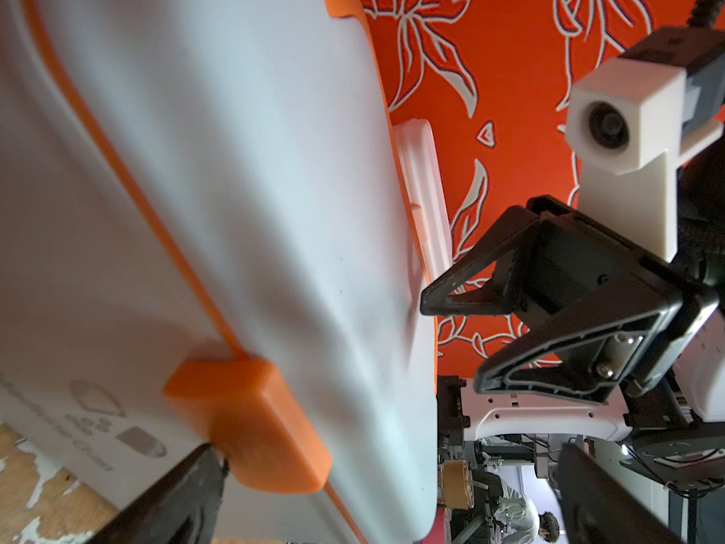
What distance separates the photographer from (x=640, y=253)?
0.144 metres

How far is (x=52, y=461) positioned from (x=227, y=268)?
0.503 ft

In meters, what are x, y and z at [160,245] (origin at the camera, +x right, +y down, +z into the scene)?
(-0.040, -0.005, 0.070)

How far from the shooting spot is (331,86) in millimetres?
103

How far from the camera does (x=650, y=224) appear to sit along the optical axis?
0.137 meters

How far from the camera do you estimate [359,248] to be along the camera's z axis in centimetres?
11.0

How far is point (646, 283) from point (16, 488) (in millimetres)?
268

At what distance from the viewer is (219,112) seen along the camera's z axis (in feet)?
0.194

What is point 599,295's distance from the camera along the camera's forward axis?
0.456 ft

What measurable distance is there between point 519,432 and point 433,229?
0.263 m

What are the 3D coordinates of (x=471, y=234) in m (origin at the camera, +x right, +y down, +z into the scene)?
(0.228, -0.073, 0.673)

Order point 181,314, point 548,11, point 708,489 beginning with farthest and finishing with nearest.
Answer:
point 548,11 → point 708,489 → point 181,314

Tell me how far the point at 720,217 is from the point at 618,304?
109mm

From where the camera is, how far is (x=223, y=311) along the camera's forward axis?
7.9 cm

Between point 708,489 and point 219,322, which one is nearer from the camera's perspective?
point 219,322

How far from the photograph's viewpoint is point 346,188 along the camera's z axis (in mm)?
104

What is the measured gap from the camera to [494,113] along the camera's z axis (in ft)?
1.964

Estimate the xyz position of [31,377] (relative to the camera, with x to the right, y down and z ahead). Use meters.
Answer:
(-0.105, 0.032, 0.116)

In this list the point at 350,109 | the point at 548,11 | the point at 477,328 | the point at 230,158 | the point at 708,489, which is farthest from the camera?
the point at 477,328

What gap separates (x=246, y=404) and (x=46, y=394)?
8.6cm

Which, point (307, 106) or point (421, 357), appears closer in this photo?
point (307, 106)

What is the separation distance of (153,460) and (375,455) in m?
0.085
